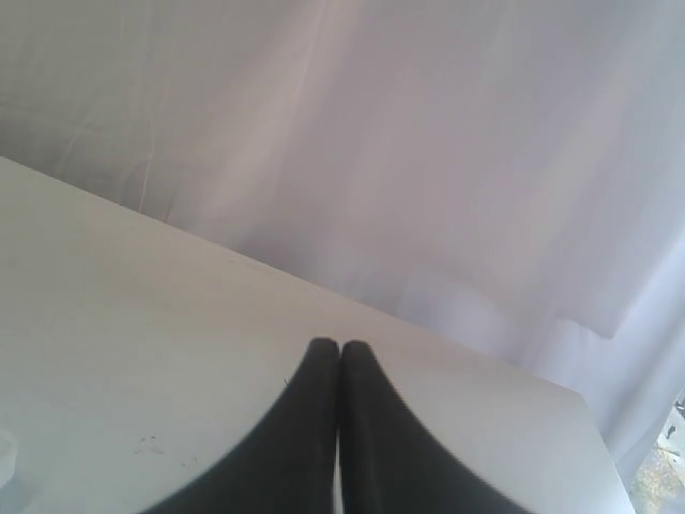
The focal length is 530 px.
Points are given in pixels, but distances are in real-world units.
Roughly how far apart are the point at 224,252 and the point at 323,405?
2.623 feet

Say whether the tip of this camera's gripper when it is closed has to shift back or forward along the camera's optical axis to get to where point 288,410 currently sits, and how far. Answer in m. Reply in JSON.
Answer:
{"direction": "back", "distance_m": 0.036}

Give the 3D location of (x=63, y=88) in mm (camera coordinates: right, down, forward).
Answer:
(-480, -254, 921)

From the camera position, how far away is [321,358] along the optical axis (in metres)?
0.104

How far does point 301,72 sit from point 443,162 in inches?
9.75

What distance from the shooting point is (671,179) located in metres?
0.700

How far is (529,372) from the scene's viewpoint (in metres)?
0.831

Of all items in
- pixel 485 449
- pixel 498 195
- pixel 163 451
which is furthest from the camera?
pixel 498 195

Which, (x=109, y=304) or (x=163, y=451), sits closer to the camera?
(x=163, y=451)

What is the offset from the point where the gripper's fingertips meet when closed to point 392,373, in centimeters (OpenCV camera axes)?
(6.4, 13.9, 53.6)

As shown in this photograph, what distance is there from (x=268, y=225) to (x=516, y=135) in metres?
0.410

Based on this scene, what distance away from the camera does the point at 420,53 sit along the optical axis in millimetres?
722

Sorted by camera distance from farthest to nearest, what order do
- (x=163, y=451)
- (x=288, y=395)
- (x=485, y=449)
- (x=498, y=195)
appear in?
1. (x=498, y=195)
2. (x=485, y=449)
3. (x=163, y=451)
4. (x=288, y=395)

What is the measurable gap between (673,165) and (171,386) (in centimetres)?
66.5

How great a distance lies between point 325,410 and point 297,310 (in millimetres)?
661

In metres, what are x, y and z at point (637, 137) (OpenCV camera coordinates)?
(0.385, -0.127, 0.693)

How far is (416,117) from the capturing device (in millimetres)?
752

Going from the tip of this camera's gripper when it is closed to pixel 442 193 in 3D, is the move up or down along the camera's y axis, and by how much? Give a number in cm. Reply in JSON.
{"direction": "up", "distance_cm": 9.4}

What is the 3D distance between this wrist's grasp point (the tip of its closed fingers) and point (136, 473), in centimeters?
32.7

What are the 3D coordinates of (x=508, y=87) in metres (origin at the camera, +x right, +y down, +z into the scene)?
(0.224, -0.198, 0.710)

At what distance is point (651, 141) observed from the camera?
2.266ft

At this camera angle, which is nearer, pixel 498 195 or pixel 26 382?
pixel 26 382

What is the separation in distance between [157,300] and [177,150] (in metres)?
0.347

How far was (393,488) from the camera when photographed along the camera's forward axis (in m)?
0.064

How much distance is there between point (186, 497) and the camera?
0.200ft

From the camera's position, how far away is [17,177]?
868 millimetres

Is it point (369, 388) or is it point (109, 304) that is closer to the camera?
point (369, 388)
